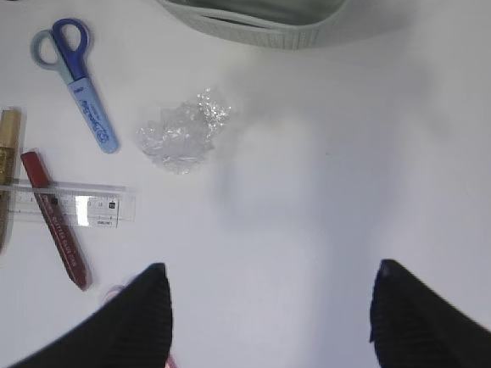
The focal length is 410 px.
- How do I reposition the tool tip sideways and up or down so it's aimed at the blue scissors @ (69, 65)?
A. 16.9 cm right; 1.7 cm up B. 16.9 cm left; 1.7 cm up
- B. 16.9 cm left; 1.7 cm up
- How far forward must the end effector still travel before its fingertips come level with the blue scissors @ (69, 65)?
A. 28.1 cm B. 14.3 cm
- A. 28.1 cm
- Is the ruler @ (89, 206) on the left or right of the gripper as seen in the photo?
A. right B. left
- B. left
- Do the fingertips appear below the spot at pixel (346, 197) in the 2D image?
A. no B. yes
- B. yes
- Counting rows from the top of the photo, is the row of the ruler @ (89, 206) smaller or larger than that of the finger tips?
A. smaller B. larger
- A. smaller
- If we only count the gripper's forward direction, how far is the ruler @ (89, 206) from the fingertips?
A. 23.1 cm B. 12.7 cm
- A. 23.1 cm
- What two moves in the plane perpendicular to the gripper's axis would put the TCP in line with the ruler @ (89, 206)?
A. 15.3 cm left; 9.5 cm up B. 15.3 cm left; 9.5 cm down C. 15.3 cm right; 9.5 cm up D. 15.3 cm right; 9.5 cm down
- B. 15.3 cm left; 9.5 cm down
